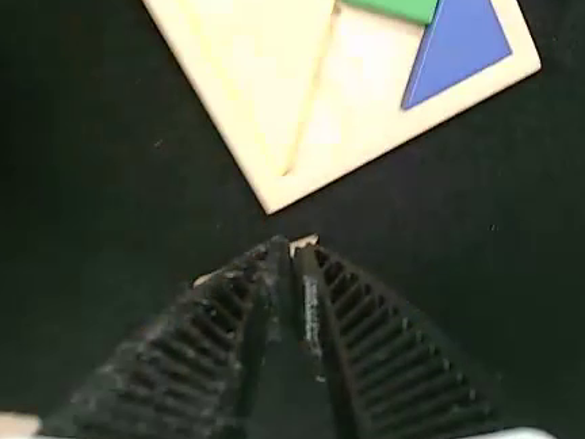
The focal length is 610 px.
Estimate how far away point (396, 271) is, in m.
0.26
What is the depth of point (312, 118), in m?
0.23
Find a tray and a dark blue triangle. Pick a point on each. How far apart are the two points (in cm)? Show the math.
Tray: at (504, 77), depth ≈ 25.0 cm
Dark blue triangle: at (457, 33), depth ≈ 24.2 cm
Difference across the image ≈ 2.6 cm
Depth difference = 25.0 - 24.2 = 0.8 cm
Distance = √(difference across the image² + depth difference²) = √(2.6² + 0.8²) = 2.7 cm
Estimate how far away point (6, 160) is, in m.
0.22
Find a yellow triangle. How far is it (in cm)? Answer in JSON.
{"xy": [239, 52], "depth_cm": 22.6}
